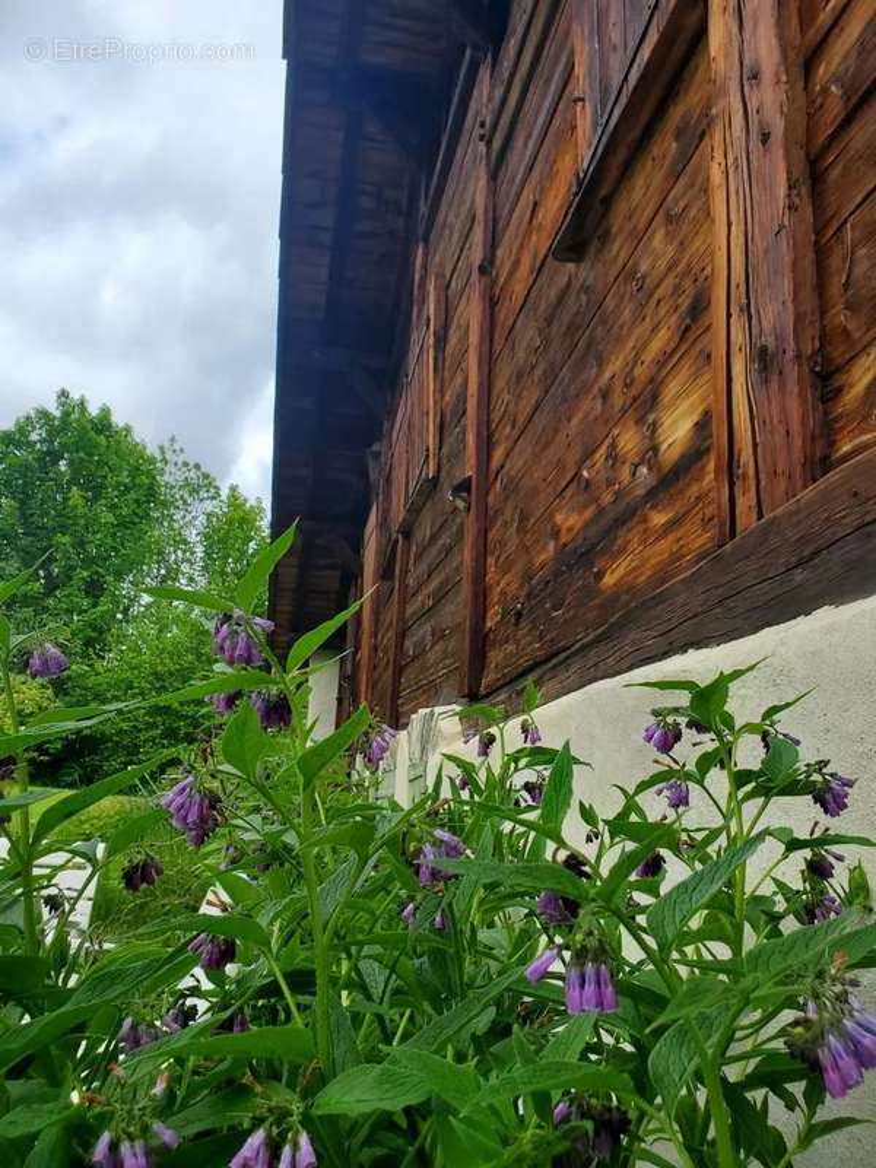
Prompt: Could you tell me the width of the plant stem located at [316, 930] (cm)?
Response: 0.8 centimetres

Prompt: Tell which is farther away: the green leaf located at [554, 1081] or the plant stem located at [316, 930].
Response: the plant stem

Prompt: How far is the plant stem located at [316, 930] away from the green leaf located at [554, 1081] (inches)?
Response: 10.1 inches

